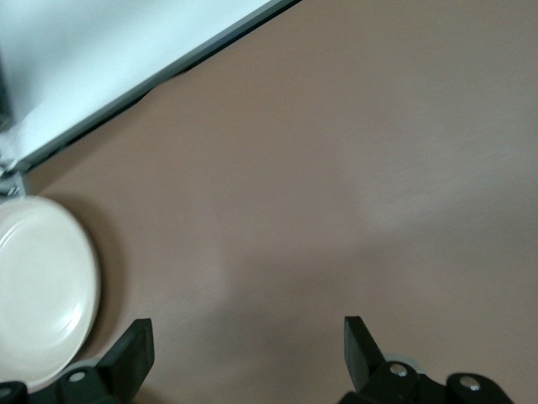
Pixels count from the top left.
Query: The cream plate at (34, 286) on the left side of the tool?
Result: yep
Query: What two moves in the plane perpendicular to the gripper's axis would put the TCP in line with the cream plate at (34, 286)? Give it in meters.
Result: left 0.257 m, then down 0.058 m
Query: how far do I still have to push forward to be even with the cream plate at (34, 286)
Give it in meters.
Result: 0.200 m
